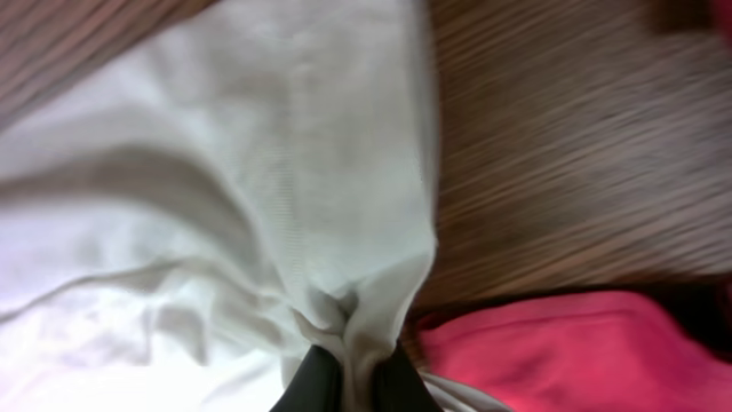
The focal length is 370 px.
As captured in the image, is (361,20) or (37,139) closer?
(361,20)

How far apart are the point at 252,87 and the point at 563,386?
16.1cm

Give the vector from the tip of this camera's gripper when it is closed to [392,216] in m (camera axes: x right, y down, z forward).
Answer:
(0.010, -0.031, 0.027)

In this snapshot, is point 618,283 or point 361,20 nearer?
point 361,20

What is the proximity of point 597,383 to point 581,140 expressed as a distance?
104mm

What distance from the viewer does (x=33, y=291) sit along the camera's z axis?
0.14 meters

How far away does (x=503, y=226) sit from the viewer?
4.83 inches

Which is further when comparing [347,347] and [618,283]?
[618,283]

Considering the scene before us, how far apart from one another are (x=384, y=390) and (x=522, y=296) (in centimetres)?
9.2

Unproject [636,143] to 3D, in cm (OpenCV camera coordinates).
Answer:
(8.1, -1.8, 10.8)

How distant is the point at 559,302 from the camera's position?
0.13m

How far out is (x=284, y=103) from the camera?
0.11 meters

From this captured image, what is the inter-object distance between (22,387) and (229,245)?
132 mm

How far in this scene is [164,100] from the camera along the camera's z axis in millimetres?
107

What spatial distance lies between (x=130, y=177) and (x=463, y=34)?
11.0 centimetres

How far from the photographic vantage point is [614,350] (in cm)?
14.2

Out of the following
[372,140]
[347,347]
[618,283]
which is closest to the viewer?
[347,347]

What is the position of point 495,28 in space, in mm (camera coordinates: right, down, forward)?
(35, -46, 96)

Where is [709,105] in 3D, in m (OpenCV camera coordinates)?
(0.097, -0.028, 0.103)

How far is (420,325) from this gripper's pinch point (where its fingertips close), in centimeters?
5.5

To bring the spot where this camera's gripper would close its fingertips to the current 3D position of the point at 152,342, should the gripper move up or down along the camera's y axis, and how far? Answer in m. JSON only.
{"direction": "down", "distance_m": 0.020}

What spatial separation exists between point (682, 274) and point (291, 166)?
0.14 metres

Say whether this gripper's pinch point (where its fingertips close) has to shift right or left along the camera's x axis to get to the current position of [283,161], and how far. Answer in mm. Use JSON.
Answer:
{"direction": "left", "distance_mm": 24}

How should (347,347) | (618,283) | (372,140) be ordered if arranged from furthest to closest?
(618,283)
(372,140)
(347,347)

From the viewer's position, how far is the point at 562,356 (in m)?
0.14

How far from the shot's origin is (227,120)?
109mm

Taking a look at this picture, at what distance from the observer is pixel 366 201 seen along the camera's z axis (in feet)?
0.39
